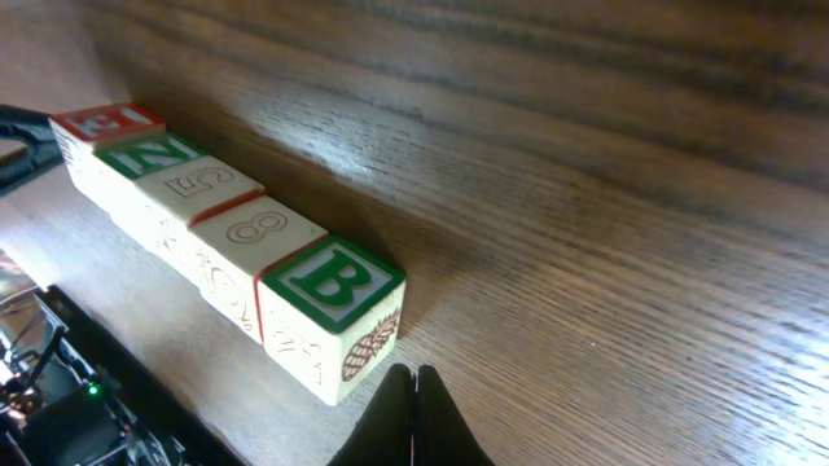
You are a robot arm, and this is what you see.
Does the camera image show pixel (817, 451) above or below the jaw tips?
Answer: below
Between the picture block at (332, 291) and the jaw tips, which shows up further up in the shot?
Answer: the picture block at (332, 291)
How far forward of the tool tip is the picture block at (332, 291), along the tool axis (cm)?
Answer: 2.2
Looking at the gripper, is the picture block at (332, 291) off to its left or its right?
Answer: left
